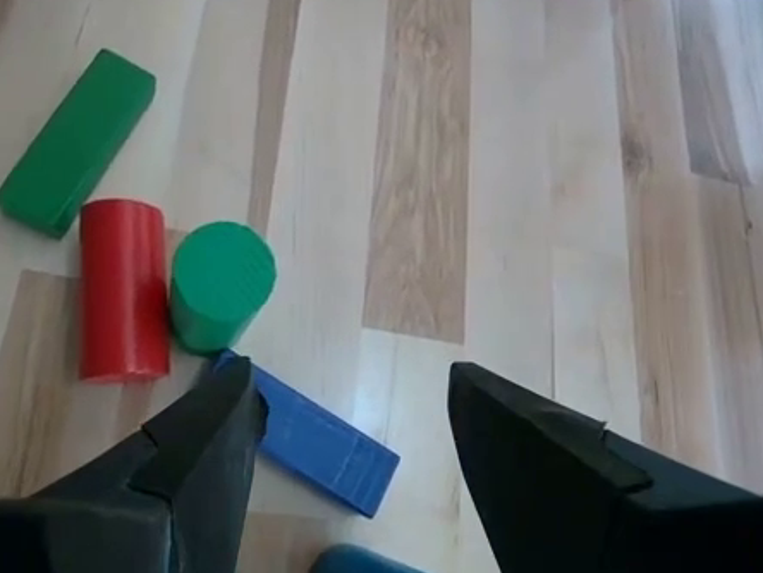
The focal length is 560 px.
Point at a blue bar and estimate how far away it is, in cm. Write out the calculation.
Position in the image: (305, 437)
Edges: (293, 474), (333, 413)
Size in pixels = √((333 - 293)² + (474 - 413)²) = 73 px
Physical size ≈ 2.5 cm
Distance = focal length × physical size / size in pixels = 560 × 2.5 / 73 = 19.2 cm
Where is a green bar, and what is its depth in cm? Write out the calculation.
Position in the image: (76, 141)
Edges: (47, 124), (109, 164)
Size in pixels = √((109 - 47)² + (164 - 124)²) = 74 px
Physical size ≈ 2.6 cm
Distance = focal length × physical size / size in pixels = 560 × 2.6 / 74 = 19.7 cm
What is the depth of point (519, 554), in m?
0.078
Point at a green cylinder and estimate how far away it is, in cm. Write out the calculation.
Position in the image: (222, 284)
Edges: (170, 287), (274, 287)
Size in pixels = 274 - 170 = 104 px
Physical size ≈ 2.9 cm
Distance = focal length × physical size / size in pixels = 560 × 2.9 / 104 = 15.6 cm
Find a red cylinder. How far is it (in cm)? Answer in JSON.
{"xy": [122, 288], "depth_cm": 18.3}
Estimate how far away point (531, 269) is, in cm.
25.5
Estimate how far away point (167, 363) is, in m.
0.188
